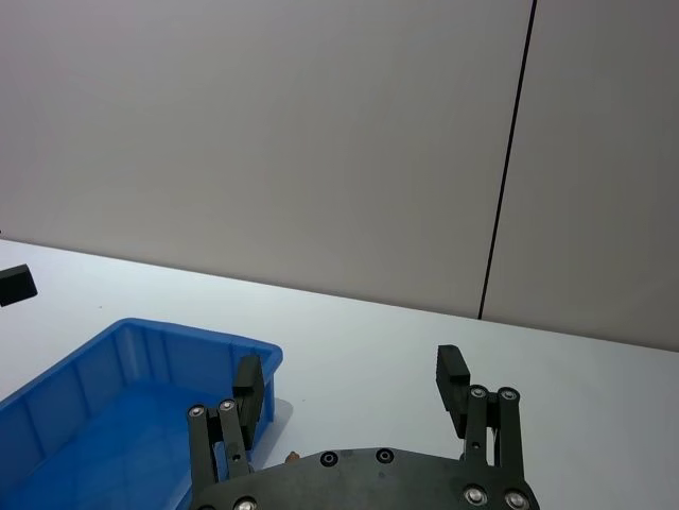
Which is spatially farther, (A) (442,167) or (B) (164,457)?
(A) (442,167)

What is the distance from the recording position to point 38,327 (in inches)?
21.14

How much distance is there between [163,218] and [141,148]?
4.42 inches

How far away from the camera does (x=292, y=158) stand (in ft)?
1.874

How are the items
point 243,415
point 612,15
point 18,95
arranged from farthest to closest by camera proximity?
1. point 18,95
2. point 612,15
3. point 243,415

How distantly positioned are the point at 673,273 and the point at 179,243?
0.680 metres

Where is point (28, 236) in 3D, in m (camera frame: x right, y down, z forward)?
(-0.585, -0.036, 0.782)

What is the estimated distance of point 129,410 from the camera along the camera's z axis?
0.397m

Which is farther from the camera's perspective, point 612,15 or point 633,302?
point 633,302

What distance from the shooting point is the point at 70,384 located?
358mm

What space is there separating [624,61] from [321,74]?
32.8 cm

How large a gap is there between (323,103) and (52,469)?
1.531ft

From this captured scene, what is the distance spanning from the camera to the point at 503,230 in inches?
20.62

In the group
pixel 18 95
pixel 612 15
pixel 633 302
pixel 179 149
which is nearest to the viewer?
pixel 612 15

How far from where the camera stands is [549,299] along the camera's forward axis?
0.538 m

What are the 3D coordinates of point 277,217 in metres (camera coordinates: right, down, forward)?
(-0.088, -0.056, 0.612)

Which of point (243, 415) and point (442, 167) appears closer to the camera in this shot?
point (243, 415)

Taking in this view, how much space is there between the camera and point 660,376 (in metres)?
0.463

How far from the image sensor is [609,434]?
38.7 cm

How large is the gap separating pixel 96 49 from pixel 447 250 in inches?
22.54

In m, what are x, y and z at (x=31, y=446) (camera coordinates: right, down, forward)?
(-0.242, 0.151, 0.327)

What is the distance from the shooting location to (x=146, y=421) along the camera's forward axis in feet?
1.268

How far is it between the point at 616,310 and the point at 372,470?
1.758 ft
